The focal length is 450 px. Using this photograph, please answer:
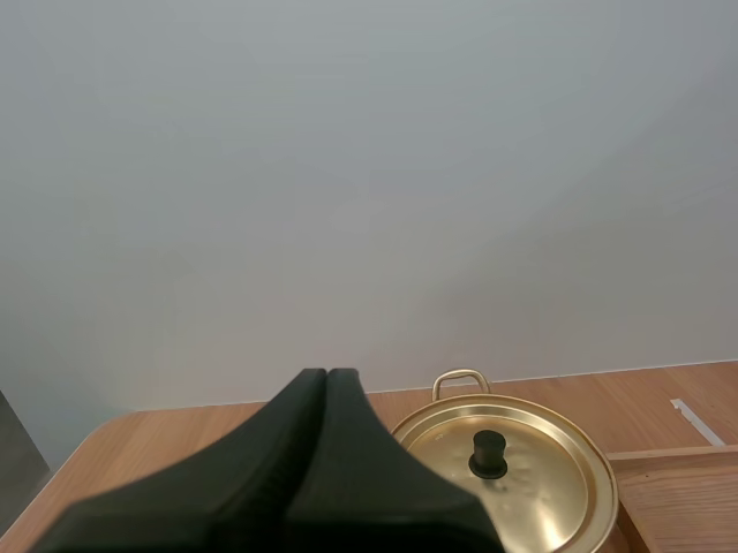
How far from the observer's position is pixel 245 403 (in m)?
0.553

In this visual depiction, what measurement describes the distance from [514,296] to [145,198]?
1.306 ft

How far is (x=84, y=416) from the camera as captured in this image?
56.1cm

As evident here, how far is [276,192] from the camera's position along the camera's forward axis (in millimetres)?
442

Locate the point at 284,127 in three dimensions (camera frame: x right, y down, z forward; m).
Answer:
(-0.086, -0.137, 0.414)

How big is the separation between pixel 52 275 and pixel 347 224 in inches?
12.80

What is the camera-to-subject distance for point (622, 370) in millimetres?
539

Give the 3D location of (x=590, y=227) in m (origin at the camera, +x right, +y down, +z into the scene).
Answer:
(0.221, -0.049, 0.461)

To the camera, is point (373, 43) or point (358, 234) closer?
point (373, 43)

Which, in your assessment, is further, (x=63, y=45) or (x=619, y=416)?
(x=619, y=416)

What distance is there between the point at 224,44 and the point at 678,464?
21.10 inches

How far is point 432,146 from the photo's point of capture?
1.394ft

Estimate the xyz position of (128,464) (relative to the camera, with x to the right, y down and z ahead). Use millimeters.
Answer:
(-264, 201, 470)

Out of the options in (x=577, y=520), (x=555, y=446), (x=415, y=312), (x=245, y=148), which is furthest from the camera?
(x=415, y=312)

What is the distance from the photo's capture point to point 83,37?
376 millimetres

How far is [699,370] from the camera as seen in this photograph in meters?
0.525

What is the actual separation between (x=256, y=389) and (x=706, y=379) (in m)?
0.526

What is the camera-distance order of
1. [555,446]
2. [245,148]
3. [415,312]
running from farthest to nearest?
[415,312] > [245,148] > [555,446]

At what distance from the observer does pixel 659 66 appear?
397mm

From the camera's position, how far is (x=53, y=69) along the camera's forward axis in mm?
387

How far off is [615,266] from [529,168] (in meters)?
0.151

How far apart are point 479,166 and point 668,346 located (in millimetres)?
324

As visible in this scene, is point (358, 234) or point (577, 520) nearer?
point (577, 520)
